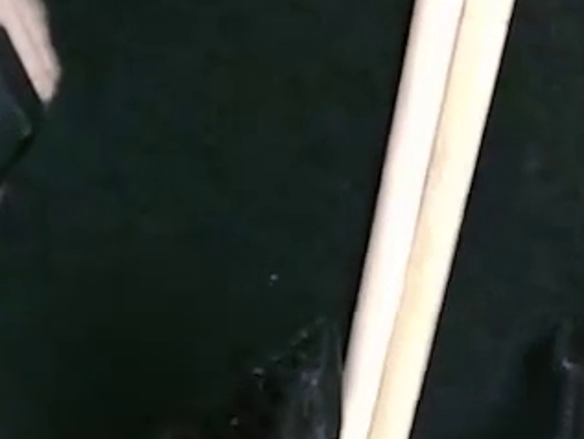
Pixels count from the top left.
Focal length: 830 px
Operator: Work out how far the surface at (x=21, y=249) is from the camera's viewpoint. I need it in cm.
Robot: Somewhere near 12.1 cm.
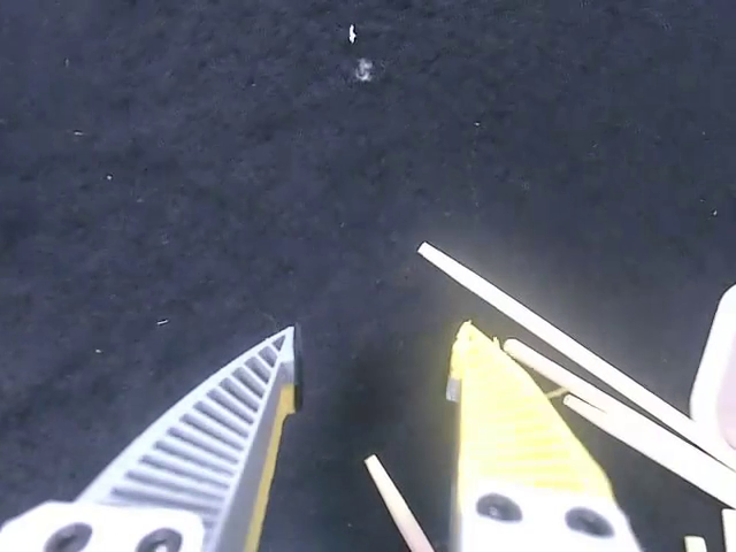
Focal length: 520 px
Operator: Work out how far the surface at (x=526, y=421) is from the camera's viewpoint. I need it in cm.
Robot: Somewhere near 9.7 cm.
